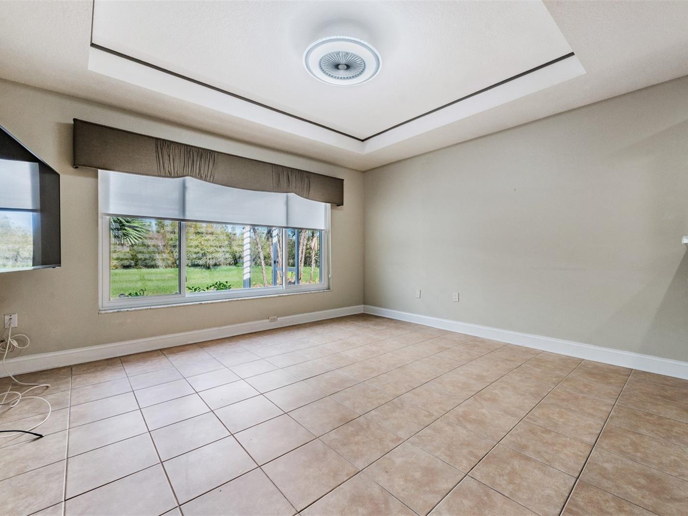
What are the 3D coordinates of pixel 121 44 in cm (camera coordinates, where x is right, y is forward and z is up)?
(-170, 242, 164)

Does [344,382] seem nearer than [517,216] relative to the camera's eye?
Yes

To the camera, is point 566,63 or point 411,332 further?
point 411,332

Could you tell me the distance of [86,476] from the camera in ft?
4.82

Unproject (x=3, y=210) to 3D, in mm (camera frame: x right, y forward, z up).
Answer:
(-2008, 1872, 278)

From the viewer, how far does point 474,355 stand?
123 inches

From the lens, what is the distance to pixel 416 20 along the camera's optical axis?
2149mm

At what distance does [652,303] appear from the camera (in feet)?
8.69

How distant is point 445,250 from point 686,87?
2.54m

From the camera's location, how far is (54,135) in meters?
2.81

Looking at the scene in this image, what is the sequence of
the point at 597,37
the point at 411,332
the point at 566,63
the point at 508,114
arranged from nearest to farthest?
the point at 597,37
the point at 566,63
the point at 508,114
the point at 411,332

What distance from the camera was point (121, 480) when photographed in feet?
4.72

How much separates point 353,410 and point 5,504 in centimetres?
164

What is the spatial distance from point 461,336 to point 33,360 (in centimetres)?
427

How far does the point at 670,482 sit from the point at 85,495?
260 centimetres

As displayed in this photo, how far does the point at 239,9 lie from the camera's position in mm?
2075

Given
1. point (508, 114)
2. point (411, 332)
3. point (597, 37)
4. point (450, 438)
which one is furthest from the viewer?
point (411, 332)

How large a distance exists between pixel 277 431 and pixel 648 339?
10.3 ft

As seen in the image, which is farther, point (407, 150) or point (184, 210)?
point (407, 150)

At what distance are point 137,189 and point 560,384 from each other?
4.25 meters

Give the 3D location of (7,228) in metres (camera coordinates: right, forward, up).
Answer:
(-2.05, 1.94, 0.18)

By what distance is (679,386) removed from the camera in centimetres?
237

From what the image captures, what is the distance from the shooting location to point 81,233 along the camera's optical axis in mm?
2946
